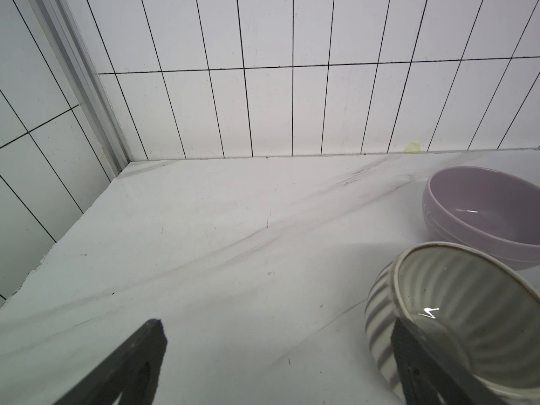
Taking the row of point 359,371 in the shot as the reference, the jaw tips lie above it.
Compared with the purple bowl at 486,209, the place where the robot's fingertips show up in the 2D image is lower.
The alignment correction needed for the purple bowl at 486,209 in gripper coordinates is 23.8 centimeters to the right and 4.4 centimeters down.
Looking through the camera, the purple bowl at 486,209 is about 26.3 centimeters away.
